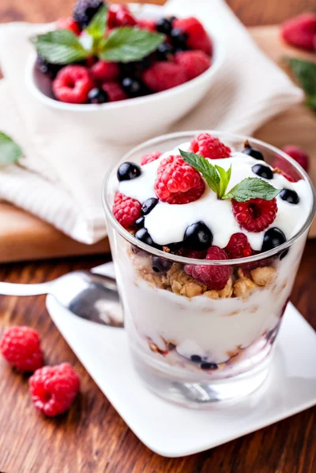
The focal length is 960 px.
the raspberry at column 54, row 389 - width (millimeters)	22
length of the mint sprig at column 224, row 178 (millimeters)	41
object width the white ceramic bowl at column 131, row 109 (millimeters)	100
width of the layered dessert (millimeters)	76
